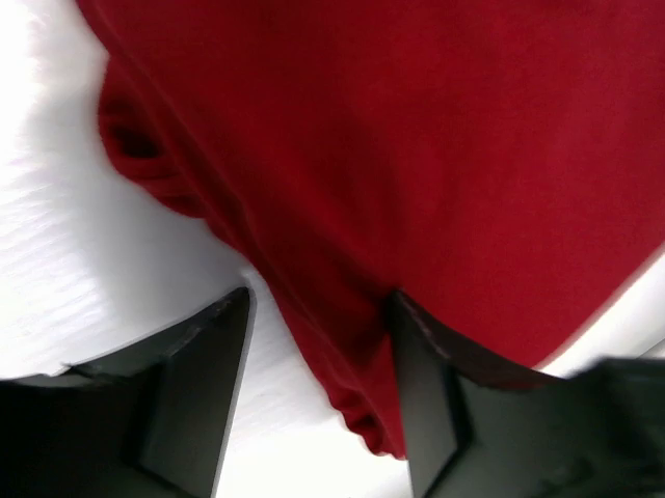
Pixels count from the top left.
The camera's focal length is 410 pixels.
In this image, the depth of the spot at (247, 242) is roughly 0.12 meters.
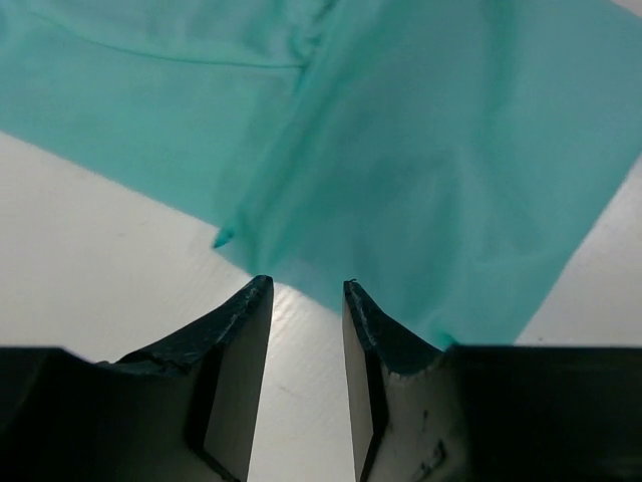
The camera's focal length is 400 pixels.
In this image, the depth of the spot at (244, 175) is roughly 0.24 meters.
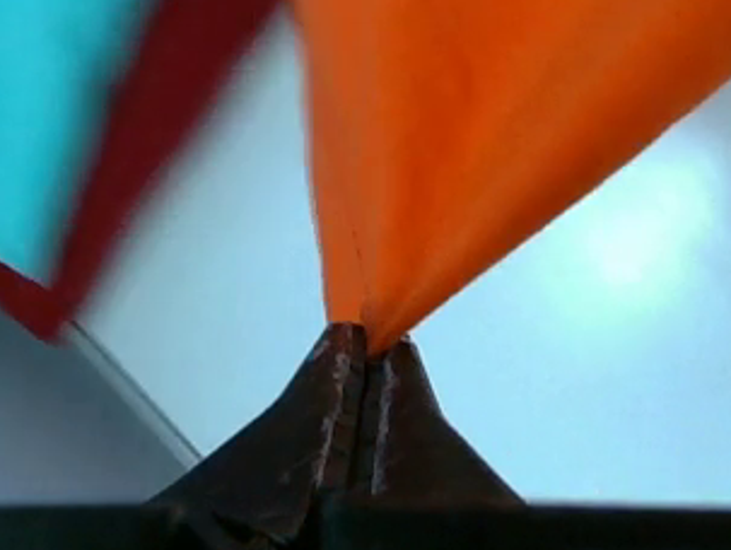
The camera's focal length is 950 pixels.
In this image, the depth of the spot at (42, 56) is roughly 0.39 meters.
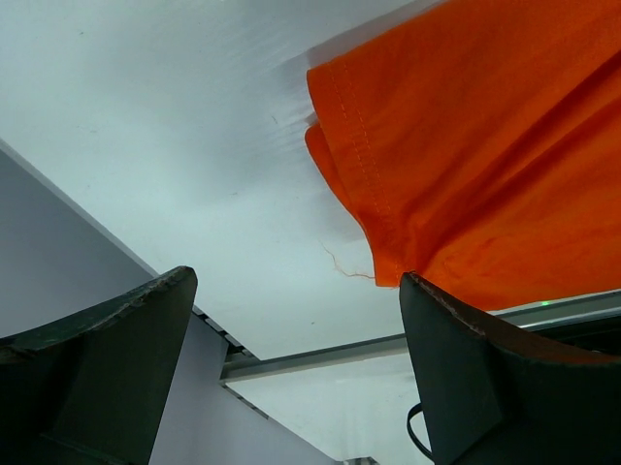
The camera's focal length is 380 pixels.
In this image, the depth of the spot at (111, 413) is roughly 0.09 meters.
